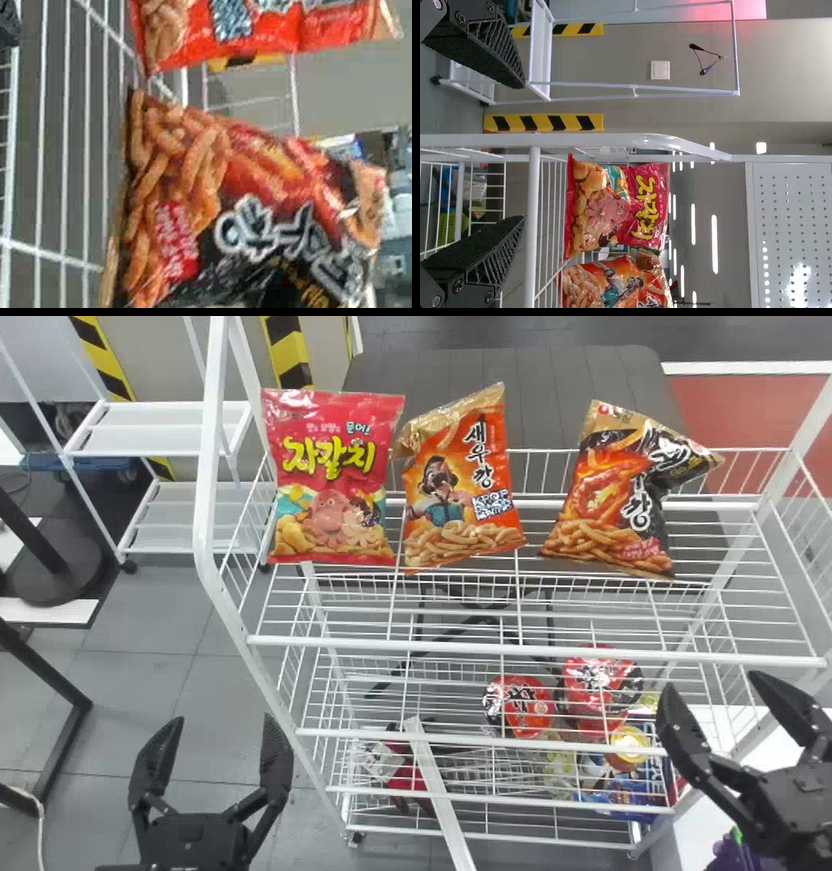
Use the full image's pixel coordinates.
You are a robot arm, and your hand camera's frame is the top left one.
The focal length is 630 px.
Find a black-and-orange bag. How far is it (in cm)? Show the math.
Position in the image: (246, 231)
Edge pixels: (119, 205), (371, 262)
Size in the image = sqrt((371 - 119)**2 + (262 - 205)**2) = 258 px
Actual size ~ 17.2 cm
Distance = focal length * actual size / size in the image = 630 * 17.2 / 258 = 42.0 cm
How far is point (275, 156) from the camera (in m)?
0.41
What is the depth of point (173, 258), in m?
0.37
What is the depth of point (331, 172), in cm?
44.4
